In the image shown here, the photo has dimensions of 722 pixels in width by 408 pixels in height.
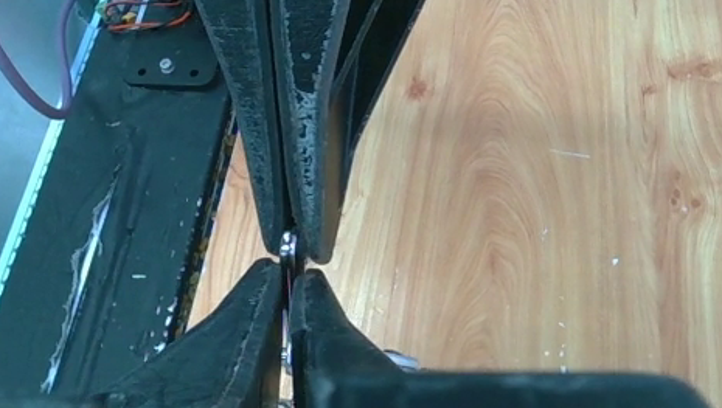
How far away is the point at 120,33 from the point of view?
49.0cm

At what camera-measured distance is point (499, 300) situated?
374mm

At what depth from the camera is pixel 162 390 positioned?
78 millimetres

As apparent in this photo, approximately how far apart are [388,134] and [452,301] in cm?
11.7

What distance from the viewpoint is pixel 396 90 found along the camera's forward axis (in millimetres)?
443

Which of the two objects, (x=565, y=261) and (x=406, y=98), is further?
(x=406, y=98)

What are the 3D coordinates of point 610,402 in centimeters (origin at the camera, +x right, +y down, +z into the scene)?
(1.3, 1.0, 3.4)

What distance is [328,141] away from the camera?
13.2 cm

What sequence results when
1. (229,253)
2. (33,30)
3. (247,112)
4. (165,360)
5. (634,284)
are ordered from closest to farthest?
(165,360), (247,112), (634,284), (229,253), (33,30)

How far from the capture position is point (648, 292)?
1.206 feet

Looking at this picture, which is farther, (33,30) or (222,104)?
(33,30)

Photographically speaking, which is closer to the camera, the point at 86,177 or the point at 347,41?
the point at 347,41

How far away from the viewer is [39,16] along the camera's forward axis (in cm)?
51.2

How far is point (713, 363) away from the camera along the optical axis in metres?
0.348

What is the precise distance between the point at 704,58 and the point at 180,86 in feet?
1.117

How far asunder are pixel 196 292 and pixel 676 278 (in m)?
0.271

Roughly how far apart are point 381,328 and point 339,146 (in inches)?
9.71

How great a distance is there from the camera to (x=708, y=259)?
37.1 cm

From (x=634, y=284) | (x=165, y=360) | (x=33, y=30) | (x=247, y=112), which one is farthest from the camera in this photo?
(x=33, y=30)

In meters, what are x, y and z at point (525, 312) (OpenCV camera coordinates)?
(0.089, 0.059, 0.370)

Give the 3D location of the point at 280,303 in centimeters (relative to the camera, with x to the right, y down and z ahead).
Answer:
(-1.5, 1.8, 12.1)

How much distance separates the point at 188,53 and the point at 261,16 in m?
0.375

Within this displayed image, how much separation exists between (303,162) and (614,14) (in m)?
0.383
